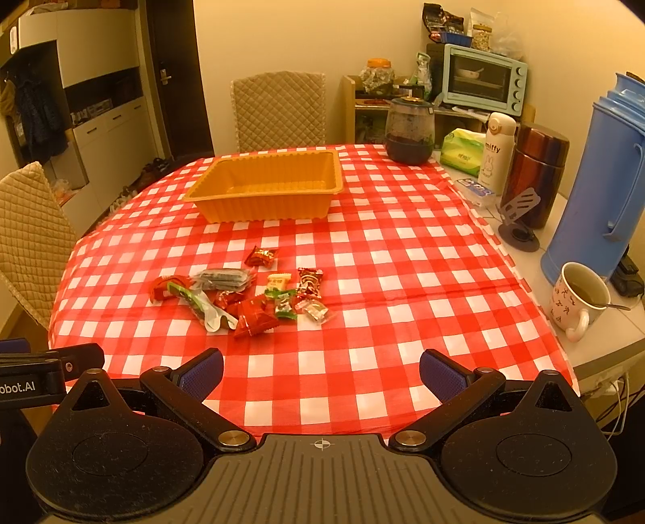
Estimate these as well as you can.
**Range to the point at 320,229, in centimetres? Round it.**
The point at 320,229 sits about 49 cm away.

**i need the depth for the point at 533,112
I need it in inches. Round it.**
That's 40 in.

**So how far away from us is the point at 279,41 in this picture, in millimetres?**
1153 mm, roughly.

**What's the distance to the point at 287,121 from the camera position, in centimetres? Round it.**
126 cm from the camera.

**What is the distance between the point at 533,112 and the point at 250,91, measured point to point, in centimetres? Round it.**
Estimated: 134 cm.

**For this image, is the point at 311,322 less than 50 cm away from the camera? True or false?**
true

